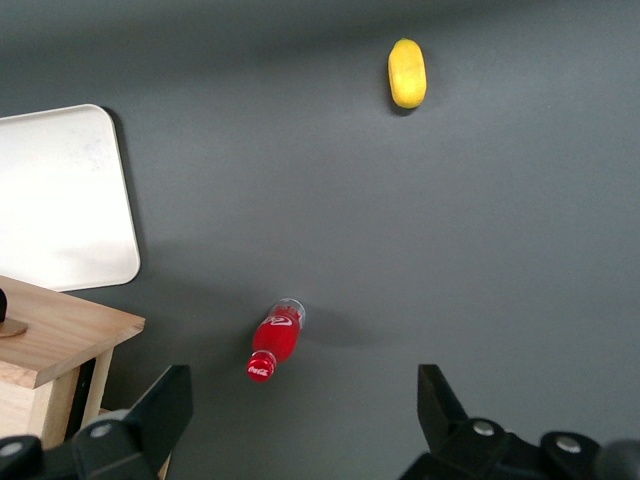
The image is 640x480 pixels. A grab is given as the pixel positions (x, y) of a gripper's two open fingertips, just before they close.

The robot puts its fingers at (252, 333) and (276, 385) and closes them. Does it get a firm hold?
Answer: Yes

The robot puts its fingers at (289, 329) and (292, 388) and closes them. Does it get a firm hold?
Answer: No

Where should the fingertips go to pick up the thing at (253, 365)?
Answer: [[232, 355], [297, 355]]

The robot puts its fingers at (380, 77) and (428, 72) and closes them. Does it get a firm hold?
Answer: Yes

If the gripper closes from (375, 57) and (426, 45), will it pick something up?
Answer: Yes

